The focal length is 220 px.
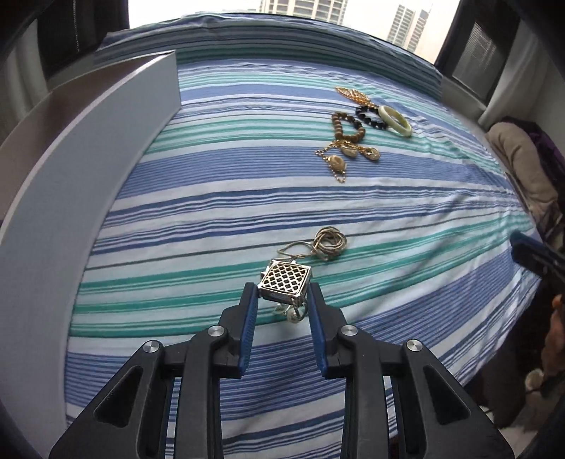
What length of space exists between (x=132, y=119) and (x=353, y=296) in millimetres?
277

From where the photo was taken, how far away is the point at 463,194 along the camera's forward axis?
26.4 cm

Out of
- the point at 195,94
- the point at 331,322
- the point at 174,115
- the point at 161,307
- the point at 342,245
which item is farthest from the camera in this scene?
the point at 195,94

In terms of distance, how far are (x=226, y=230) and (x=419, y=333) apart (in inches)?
7.68

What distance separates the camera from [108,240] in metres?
0.156

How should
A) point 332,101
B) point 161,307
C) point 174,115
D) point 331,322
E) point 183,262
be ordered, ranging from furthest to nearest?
1. point 332,101
2. point 174,115
3. point 183,262
4. point 161,307
5. point 331,322

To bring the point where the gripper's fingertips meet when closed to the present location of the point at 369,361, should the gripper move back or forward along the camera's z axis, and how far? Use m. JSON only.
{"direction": "back", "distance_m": 0.070}

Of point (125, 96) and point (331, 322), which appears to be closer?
point (331, 322)

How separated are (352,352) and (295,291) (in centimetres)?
5.1

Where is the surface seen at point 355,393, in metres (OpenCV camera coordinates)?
(0.021, 0.046, 0.047)

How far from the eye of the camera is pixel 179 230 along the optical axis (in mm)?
172

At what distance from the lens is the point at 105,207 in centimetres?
16.2

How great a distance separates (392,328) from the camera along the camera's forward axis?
153 mm

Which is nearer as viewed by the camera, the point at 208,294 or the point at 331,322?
the point at 331,322

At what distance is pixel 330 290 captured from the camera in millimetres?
165

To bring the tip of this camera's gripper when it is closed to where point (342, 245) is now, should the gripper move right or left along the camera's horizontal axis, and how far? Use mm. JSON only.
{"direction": "right", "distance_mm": 53}

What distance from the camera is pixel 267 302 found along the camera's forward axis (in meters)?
0.153

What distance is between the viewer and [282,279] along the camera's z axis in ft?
0.398

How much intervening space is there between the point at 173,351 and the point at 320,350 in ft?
0.188

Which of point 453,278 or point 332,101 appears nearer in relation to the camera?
point 453,278

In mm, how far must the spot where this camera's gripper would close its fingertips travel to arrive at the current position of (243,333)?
54

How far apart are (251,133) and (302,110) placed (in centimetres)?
11.0

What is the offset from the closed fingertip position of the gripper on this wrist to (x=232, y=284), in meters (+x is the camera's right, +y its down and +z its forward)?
(-0.036, 0.003, 0.026)

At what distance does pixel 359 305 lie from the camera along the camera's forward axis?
0.523 ft

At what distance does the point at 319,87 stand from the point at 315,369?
18.03 inches

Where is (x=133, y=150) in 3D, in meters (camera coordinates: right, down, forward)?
(-0.164, -0.092, 0.189)

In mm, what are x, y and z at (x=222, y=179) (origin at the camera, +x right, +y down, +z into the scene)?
(-56, -53, 204)
